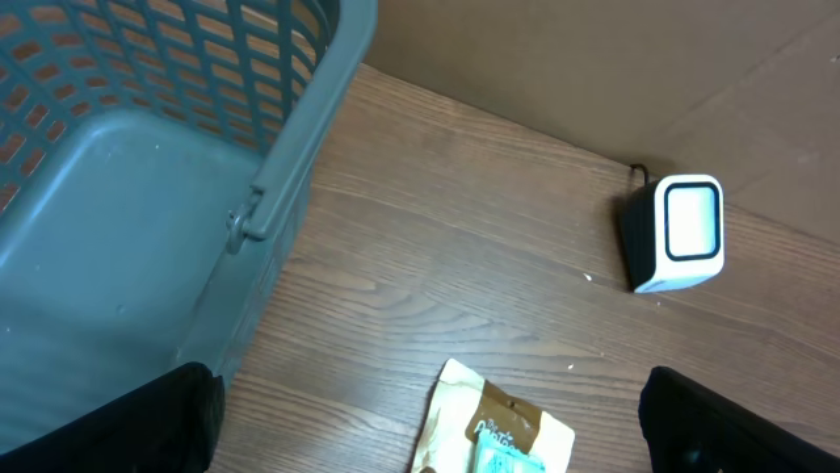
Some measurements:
1. Suppose a fan blew on the grey basket seen at (x=171, y=97) from the side that faces the centre of the picture. Which way would it get pushed, right or left?
Left
2. To get closer to the crinkled packet seen at (x=470, y=407), which way should the gripper slide sideways in the camera's view, right or left?
Right
